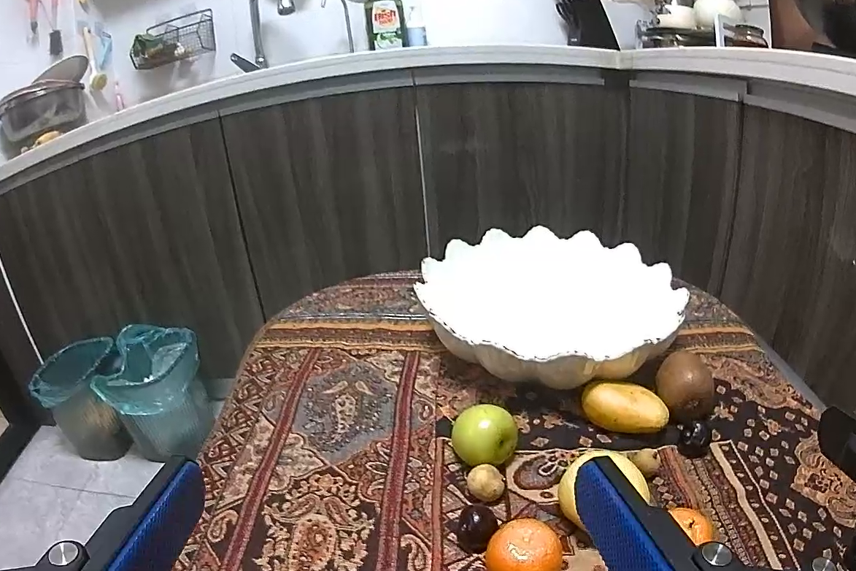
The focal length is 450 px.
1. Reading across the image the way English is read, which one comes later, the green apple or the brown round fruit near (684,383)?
the brown round fruit
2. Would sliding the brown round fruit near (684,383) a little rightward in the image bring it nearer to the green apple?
no
